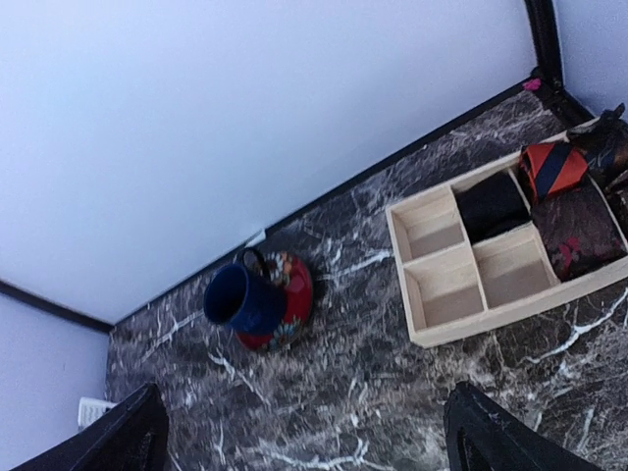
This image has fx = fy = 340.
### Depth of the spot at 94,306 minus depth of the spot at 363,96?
Approximately 34.4 cm.

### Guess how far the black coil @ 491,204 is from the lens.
Approximately 30.6 cm.

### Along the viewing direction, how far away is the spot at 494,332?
30.2 cm, roughly.

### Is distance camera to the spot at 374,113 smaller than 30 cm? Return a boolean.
false

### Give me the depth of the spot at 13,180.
41.9 cm, roughly.

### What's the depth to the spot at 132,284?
70.0 cm, roughly.

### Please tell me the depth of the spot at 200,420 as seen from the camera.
It's about 48.7 cm away.

